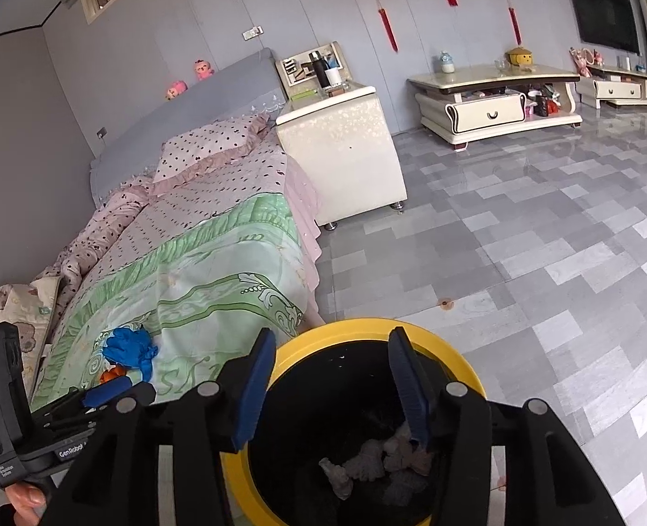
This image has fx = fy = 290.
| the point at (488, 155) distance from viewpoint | 1.486 meters |
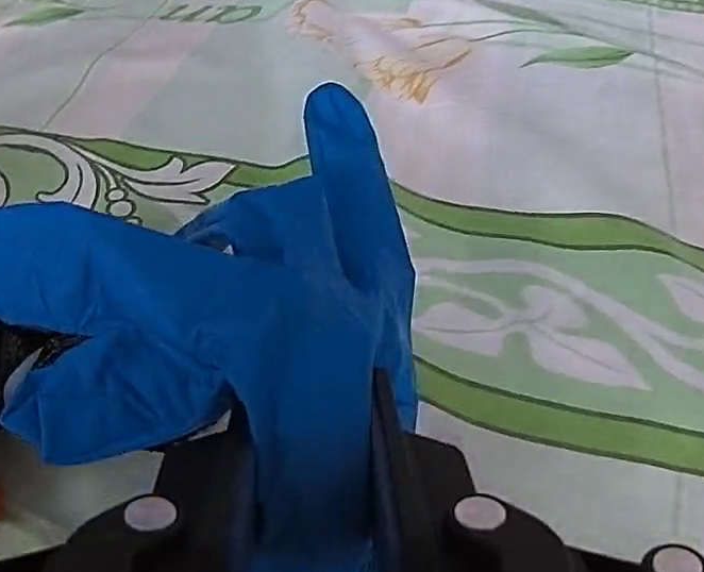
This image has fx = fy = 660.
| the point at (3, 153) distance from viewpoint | 0.311 meters |
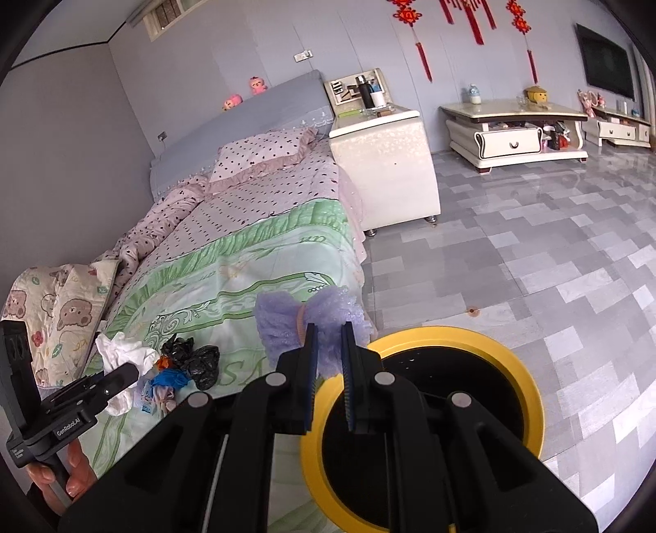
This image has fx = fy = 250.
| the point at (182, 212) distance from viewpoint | 1.566 meters |
